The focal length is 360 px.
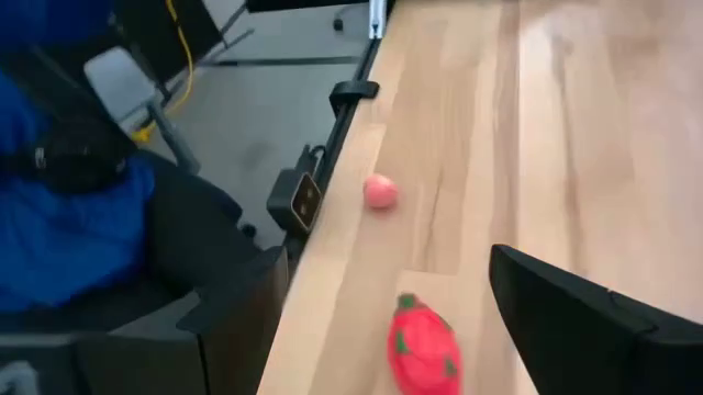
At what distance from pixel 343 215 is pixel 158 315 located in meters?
0.29

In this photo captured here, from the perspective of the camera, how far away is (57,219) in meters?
0.56

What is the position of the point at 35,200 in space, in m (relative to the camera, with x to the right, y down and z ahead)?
(-0.480, 0.001, 0.534)

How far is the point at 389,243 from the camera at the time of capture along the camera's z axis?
1.050 ft

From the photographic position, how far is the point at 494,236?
0.990 feet

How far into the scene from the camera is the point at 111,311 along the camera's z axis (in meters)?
0.62

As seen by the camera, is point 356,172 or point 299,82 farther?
point 299,82

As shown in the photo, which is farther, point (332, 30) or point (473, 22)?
point (332, 30)

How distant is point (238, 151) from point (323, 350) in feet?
5.06

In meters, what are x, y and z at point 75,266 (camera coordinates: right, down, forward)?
(-0.458, 0.110, 0.583)

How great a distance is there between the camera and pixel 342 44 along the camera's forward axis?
2045 millimetres

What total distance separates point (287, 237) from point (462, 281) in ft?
0.54

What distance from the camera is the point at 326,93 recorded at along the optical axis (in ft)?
5.94

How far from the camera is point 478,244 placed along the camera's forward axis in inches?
11.86

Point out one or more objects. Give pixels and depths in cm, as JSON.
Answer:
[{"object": "pink ball", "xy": [380, 191], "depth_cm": 32.7}, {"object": "strawberry", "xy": [424, 351], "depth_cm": 21.9}]

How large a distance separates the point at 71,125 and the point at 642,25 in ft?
2.54

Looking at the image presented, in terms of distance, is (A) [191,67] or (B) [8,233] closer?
(B) [8,233]

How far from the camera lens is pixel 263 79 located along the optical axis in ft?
6.60
